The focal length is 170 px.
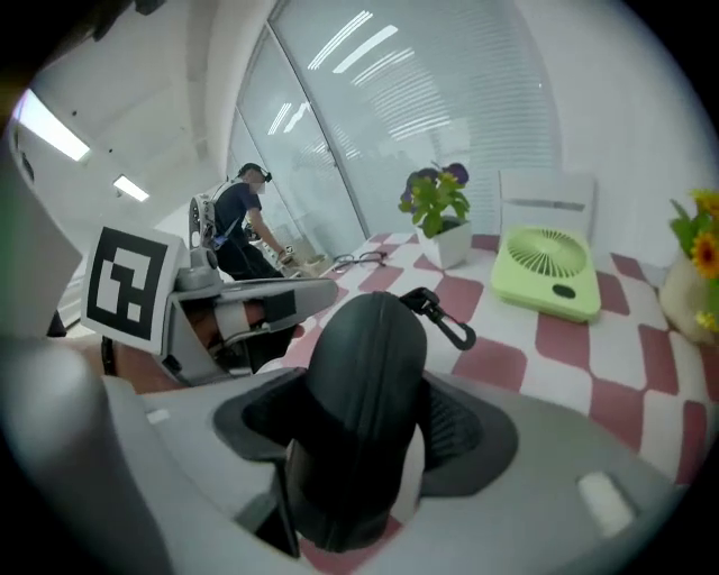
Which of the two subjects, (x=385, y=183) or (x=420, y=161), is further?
(x=385, y=183)

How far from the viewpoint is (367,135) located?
702 mm

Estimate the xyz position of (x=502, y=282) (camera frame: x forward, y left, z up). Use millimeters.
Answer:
(159, -161, 6)

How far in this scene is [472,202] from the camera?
0.610 m

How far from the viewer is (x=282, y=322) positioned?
0.381ft

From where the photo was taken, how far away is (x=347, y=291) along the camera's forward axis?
1.035 ft

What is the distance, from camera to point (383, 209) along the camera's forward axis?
976mm

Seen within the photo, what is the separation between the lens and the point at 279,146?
1.153 metres

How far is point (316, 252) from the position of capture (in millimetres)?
2009

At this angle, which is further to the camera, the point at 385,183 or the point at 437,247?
the point at 385,183

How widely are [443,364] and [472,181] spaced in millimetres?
753

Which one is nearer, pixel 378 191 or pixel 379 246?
pixel 379 246

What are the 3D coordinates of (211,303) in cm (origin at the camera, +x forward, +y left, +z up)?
(8.5, 9.2, -1.0)

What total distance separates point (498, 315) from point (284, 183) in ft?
6.374

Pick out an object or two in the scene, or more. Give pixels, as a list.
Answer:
- green fan (549, 276)
- black glasses case (370, 386)

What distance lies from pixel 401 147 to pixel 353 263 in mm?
682

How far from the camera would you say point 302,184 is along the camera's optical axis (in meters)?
1.313

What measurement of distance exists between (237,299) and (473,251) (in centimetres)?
33.2
